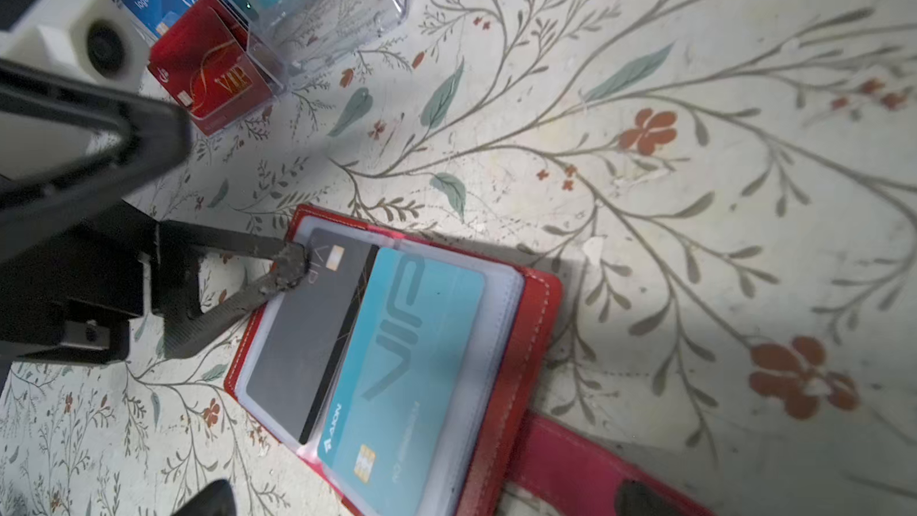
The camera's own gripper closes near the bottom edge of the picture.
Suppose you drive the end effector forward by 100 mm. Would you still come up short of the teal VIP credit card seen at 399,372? nope
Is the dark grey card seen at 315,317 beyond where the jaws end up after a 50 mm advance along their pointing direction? yep
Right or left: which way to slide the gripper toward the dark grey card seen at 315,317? Left, as far as I can tell.
